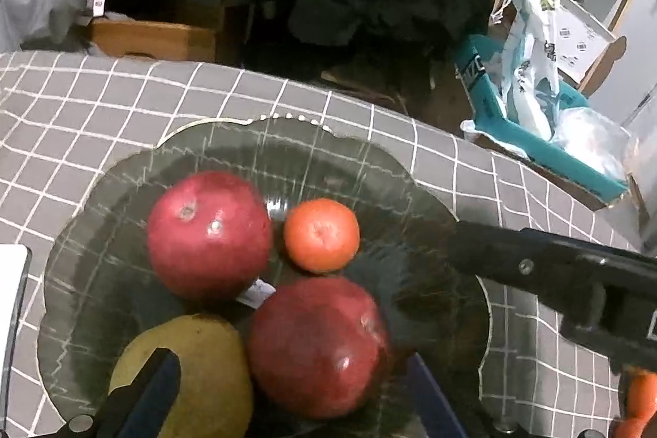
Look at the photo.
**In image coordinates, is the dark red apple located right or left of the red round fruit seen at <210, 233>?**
Right

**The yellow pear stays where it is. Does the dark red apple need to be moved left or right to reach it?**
Left

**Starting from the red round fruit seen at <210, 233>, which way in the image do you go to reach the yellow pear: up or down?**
Down

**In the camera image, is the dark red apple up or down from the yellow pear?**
Up

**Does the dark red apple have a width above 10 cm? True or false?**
False

